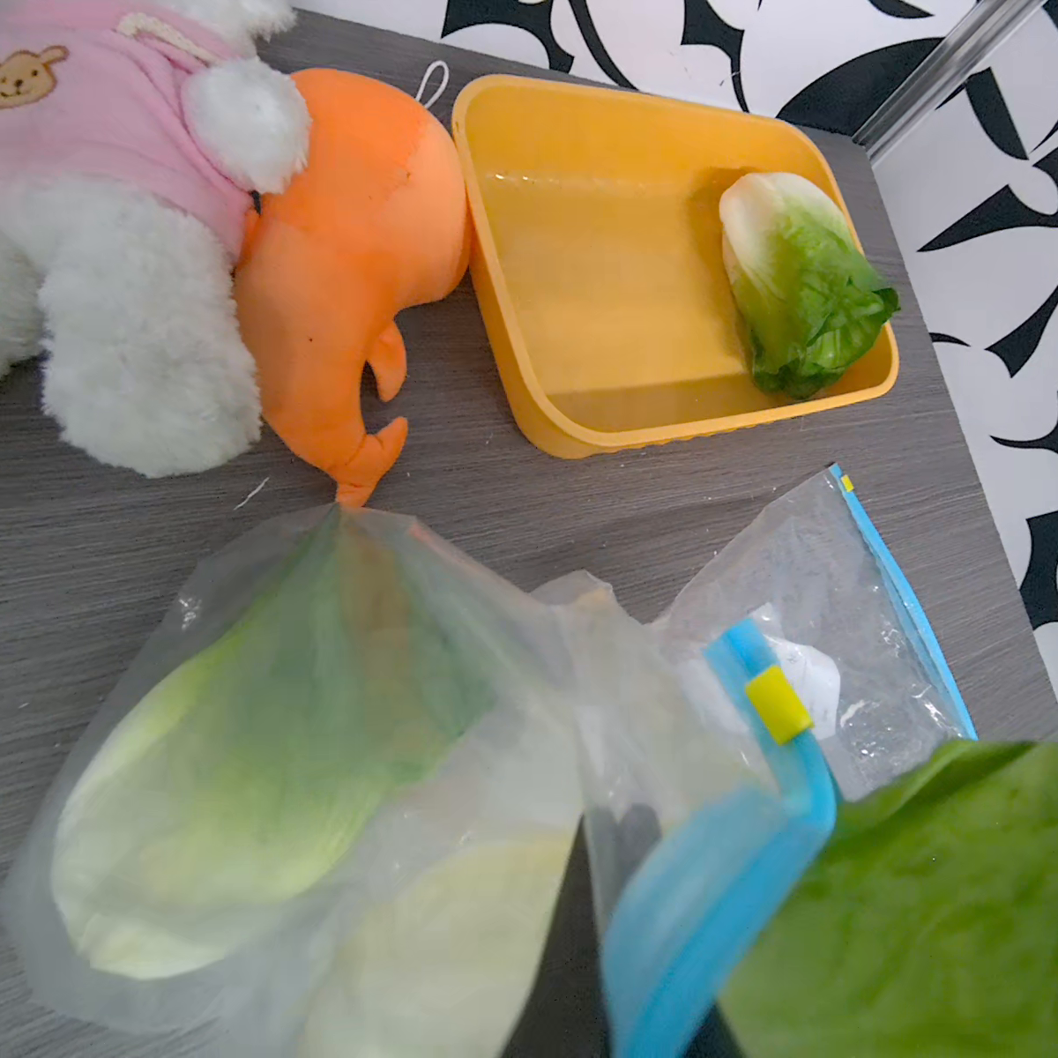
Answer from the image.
| distance between the bagged cabbage at pixel (816, 306) and the yellow tray at pixel (599, 170) | 8.0 inches. |
| true length of the bagged cabbage at pixel (816, 306) | 6.7 inches. |
| the yellow tray depth from viewpoint | 18.9 inches. |
